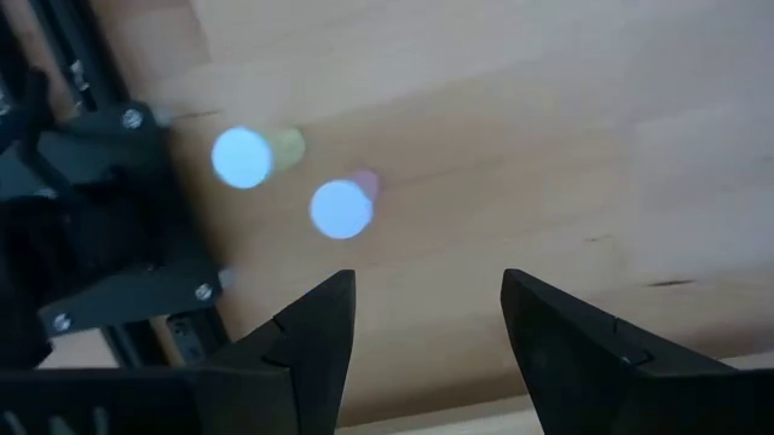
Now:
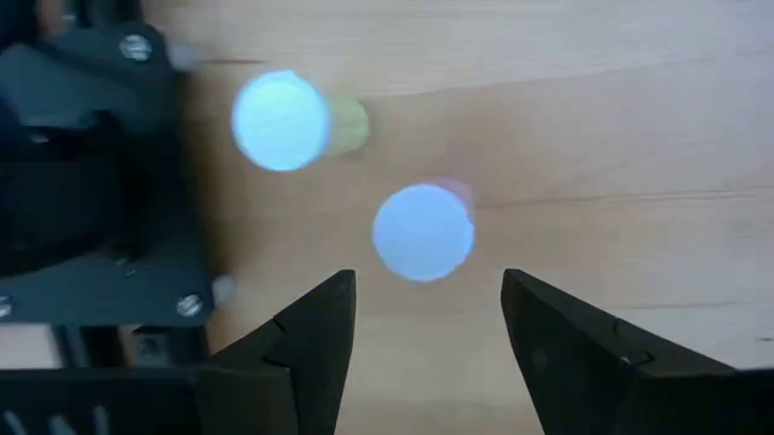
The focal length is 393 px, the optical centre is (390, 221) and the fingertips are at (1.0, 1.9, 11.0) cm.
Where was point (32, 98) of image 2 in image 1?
[67, 166]
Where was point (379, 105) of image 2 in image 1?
[309, 128]
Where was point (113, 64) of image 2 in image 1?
[117, 133]
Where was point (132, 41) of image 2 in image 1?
[128, 115]
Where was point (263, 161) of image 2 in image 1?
[237, 185]
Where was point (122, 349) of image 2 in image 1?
[156, 334]
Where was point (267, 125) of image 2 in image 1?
[235, 162]
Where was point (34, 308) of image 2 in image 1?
[87, 318]
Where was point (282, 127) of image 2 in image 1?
[243, 162]
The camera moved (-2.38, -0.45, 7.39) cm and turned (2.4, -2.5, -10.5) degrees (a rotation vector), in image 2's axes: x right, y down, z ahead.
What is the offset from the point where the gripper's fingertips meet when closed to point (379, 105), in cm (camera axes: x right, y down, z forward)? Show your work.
Match in image 1: (309, 128)
Lens distortion: small
With the camera's turn undone = (309, 128) rotated by (-2.4, 2.5, 10.5) degrees = (344, 134)
Shift in x = 344 − 379 = -35 px
Pixels from centre = 344 − 390 = -46 px
Depth = (focal length × move right − pixels from centre × move ahead) / shift = (393 × (-2.38) − (-46) × 7.39) / (-35) = (-935.34 − (-339.94)) / (-35) = -595.4 / (-35) = 17.0 cm
Right of the camera = (x − centre x) × depth / focal length = (379 − 390) × 17.0 / 393 = -0.5 cm
Down from the camera = (y − centre y) × depth / focal length = (105 − 221) × 17.0 / 393 = -5.0 cm
From the fingertips = (right, down, depth) − fingertips = (-0.5, -5.0, 17.0) − (1.0, 1.9, 11.0) = (-1.5, -6.9, 6.0) cm
Between the fingers? no
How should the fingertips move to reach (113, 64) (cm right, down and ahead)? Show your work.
Match in image 1: (117, 133)
Lens distortion: small
With the camera's turn undone = (117, 133) rotated by (-2.4, 2.5, 10.5) degrees = (162, 107)
Shift in x = 162 − 113 = 49 px
Pixels from centre = 162 − 390 = -228 px
Depth = (focal length × move right − pixels from centre × move ahead) / shift = (393 × (-2.38) − (-228) × 7.39) / 49 = (-935.34 − (-1684.92)) / 49 = 749.58 / 49 = 15.3 cm
Right of the camera ≈ -11.0 cm
Down from the camera ≈ -6.2 cm
From the fingertips = (right, down, depth) − fingertips = (-11.0, -6.2, 15.3) − (1.0, 1.9, 11.0) = (-12.0, -8.1, 4.3) cm
Between the fingers? no
